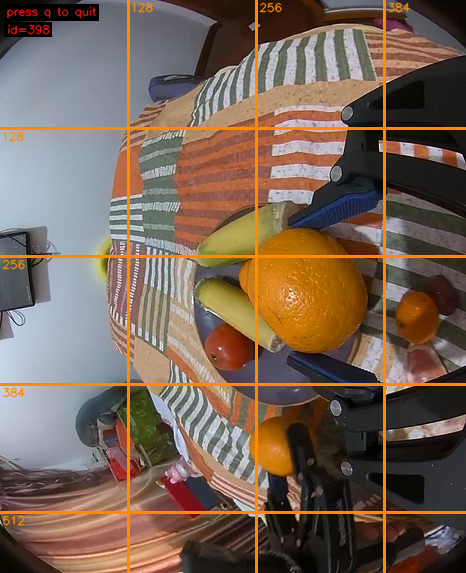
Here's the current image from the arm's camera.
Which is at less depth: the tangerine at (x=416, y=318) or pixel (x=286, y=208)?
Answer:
The tangerine at (x=416, y=318).
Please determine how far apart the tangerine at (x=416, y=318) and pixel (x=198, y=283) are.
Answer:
About 20.3 cm.
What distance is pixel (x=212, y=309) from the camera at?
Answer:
About 22.0 cm.
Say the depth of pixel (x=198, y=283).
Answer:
About 23.7 cm.
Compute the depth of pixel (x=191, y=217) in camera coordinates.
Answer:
About 29.6 cm.
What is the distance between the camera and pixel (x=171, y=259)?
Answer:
About 35.9 cm.
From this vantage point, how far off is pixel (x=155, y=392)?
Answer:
About 42.2 cm.
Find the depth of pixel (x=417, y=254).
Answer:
About 11.7 cm.
